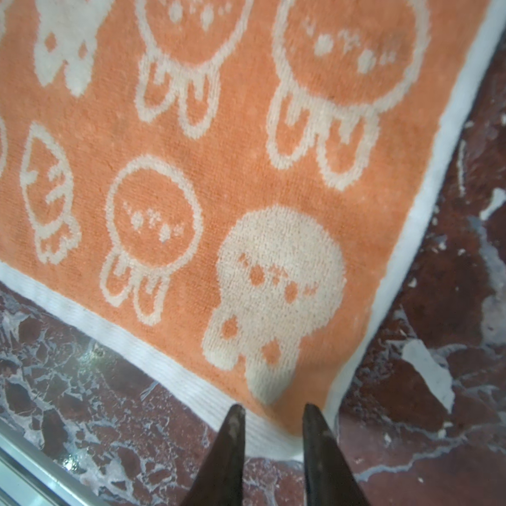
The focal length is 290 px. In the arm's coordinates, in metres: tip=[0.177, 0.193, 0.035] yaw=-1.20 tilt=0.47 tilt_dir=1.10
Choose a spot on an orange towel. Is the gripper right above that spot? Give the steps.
Orange towel: at (184, 164)
Spot straight below the gripper: (280, 389)
Gap right in the picture ≈ -0.041 m
Gap up in the picture ≈ 0.081 m
Picture right, in the arm's axes = (cos(yaw), sin(yaw)) = (cos(-1.20), sin(-1.20)) = (0.362, -0.932)
Picture up, in the arm's axes = (-sin(yaw), cos(yaw)) = (0.932, 0.362)
Move = gap right × picture right + gap up × picture up = -0.041 × (0.362, -0.932) + 0.081 × (0.932, 0.362) = (0.061, 0.068) m
Target = tip + move = (0.177, 0.193) + (0.061, 0.068) = (0.238, 0.261) m
Length of the move = √(0.061² + 0.068²) = 0.091 m
Lined up (within 0.02 m)? 0.091 ≥ 0.02, so no
